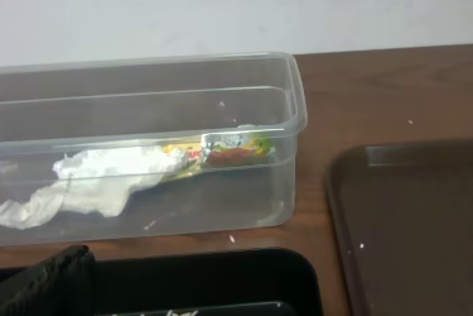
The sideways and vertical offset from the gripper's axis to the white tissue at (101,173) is 12.3 cm left and 8.0 cm down.
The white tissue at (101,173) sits 21.8 cm from the gripper's fingertips.
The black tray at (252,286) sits 18.3 cm from the gripper's fingertips.
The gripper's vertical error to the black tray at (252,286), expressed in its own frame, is 13.8 cm down.
